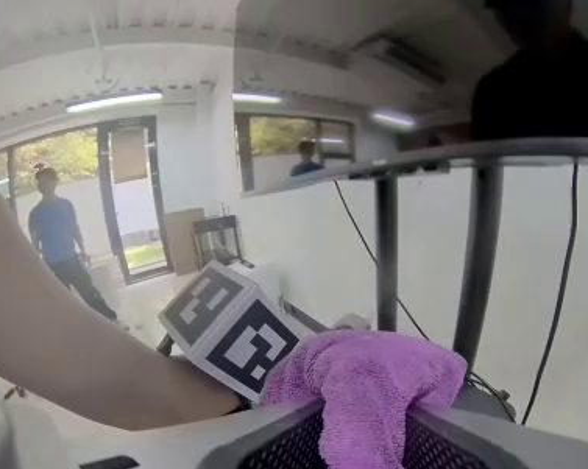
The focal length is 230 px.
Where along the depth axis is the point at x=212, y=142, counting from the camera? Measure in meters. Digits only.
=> 3.50
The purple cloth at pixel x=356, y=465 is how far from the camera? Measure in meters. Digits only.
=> 0.06
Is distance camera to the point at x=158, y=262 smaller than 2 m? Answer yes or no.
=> no
